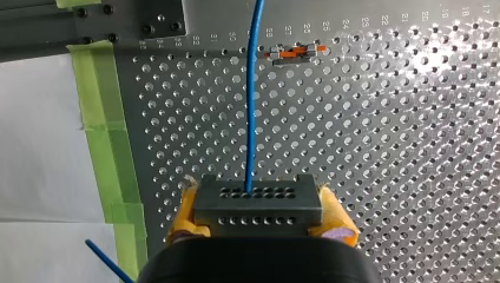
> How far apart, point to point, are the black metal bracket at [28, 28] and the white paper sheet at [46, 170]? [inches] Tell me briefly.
My estimate is 6.6 in.
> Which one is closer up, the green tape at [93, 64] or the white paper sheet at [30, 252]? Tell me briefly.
The green tape is closer.
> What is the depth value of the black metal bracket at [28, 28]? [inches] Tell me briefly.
It's about 15.9 in away.
